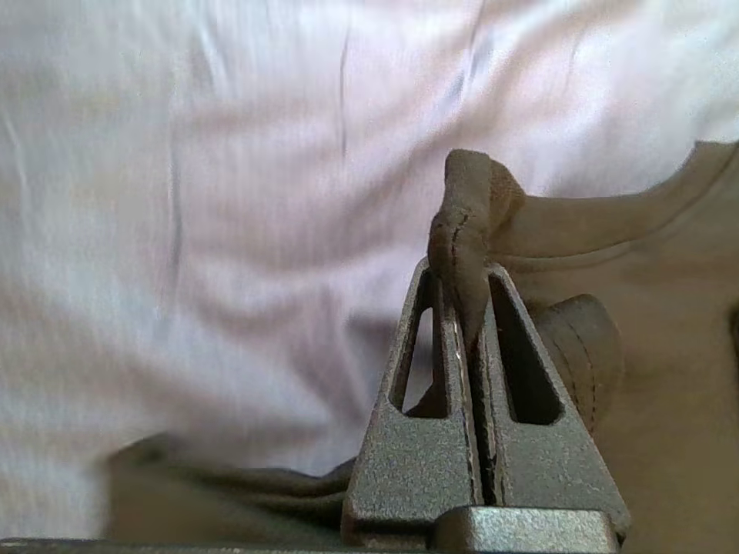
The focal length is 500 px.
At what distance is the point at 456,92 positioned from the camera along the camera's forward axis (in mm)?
240

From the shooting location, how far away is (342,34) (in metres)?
0.24

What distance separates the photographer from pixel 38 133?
7.85 inches

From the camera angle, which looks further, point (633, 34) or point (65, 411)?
point (633, 34)

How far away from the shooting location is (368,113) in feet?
0.74

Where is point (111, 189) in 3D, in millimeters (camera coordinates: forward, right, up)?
(194, -95, 32)

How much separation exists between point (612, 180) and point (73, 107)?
0.791 feet

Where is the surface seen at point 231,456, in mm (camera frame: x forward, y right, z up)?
(175, -47, -61)

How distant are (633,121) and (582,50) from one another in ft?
0.16

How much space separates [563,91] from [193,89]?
0.18 metres

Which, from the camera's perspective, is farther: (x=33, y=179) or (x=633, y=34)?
(x=633, y=34)

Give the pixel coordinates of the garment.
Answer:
(690, 323)

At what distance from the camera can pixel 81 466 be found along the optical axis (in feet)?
0.55

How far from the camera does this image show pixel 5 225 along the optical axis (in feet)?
0.62

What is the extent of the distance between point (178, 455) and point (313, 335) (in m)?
0.06

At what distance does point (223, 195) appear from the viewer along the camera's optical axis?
0.660 ft

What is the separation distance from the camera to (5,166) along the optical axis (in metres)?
0.20
